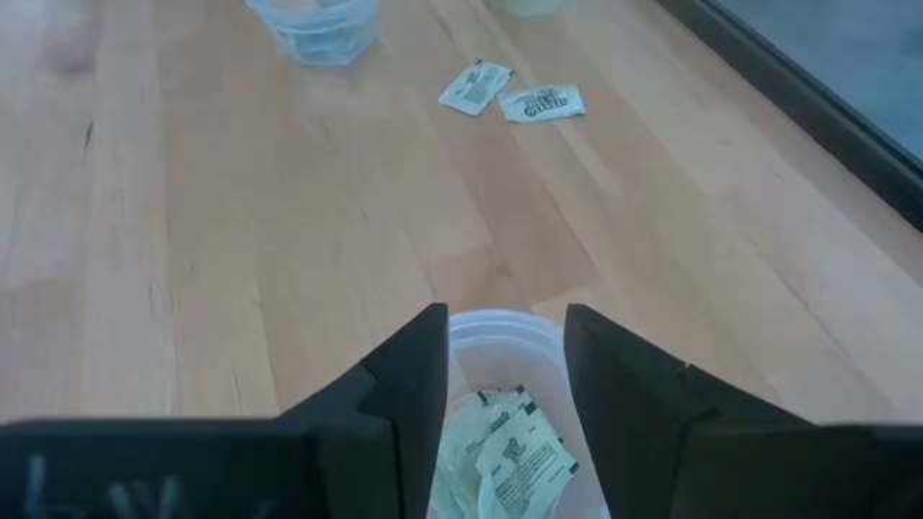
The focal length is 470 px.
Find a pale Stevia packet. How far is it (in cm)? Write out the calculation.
Position in the image: (553, 101)
Opposite edges: (502, 109), (579, 97)
Size in the image = sqrt((579 - 502)^2 + (109 - 97)^2) = 78 px
Physical size: about 6.0 cm
Depth = focal length * physical size / size in the image = 470 * 6.0 / 78 = 36.2 cm
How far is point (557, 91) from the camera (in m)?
0.355
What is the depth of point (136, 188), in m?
0.311
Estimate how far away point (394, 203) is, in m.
0.300
